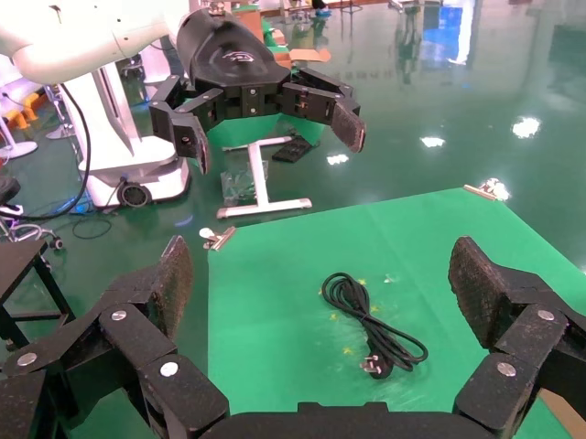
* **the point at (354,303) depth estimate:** 60 cm
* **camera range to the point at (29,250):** 121 cm
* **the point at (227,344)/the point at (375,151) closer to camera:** The point at (227,344)
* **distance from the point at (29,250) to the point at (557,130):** 284 cm
